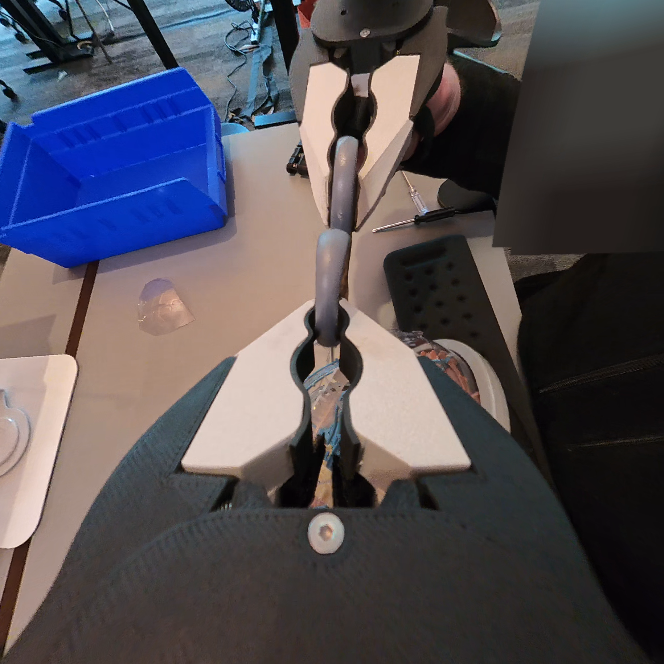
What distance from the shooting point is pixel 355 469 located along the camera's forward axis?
0.07 meters

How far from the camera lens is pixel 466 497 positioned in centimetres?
5.8

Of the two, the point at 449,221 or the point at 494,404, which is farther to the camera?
the point at 449,221

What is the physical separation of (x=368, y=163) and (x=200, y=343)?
1.029 ft

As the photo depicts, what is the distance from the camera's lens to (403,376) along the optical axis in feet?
0.29

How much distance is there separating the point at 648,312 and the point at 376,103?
22.6 centimetres

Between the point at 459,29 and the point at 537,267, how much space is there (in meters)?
1.02

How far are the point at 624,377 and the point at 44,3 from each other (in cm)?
425.7

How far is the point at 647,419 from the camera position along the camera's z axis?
196 mm

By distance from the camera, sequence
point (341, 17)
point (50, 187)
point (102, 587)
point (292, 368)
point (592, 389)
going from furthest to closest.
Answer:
point (50, 187) > point (592, 389) > point (341, 17) > point (292, 368) > point (102, 587)

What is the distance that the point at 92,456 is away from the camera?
353mm

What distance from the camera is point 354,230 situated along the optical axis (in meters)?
0.17

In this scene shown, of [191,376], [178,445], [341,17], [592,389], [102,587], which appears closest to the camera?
[102,587]

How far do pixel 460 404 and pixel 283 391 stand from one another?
48mm

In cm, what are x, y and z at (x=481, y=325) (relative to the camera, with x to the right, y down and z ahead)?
(15.9, -0.7, 31.5)

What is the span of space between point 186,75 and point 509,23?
208.7 cm

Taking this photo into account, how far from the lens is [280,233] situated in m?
0.42

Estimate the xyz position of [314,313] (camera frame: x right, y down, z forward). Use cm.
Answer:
(-0.8, -0.8, 11.9)

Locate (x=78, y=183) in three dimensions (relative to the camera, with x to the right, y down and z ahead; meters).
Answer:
(-0.451, -0.263, 0.509)

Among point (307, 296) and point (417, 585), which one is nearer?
point (417, 585)

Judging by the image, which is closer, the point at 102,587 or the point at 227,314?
the point at 102,587

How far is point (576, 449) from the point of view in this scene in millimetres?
238

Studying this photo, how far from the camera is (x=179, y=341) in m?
0.39
